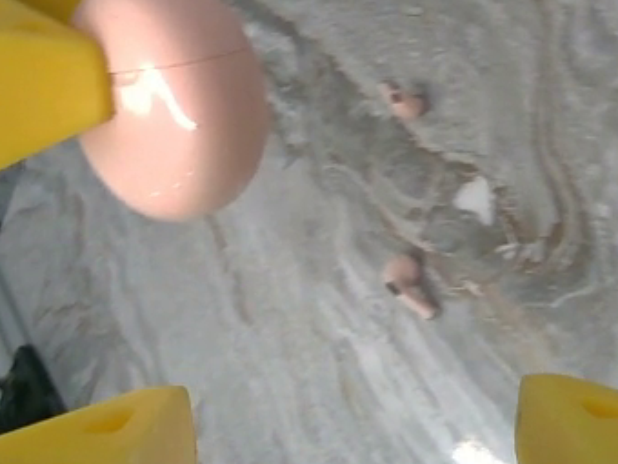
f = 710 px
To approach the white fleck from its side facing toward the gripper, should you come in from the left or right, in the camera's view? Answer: left
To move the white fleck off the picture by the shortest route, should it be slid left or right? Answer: right
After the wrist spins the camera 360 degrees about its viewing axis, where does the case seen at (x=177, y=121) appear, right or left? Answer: left
